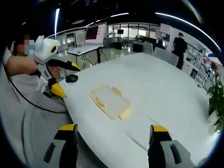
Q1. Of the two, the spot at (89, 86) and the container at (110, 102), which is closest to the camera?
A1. container at (110, 102)

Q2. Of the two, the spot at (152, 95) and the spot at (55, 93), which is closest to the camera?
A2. spot at (55, 93)

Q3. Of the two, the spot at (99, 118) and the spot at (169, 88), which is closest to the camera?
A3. spot at (99, 118)

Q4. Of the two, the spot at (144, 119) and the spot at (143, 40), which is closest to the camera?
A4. spot at (144, 119)

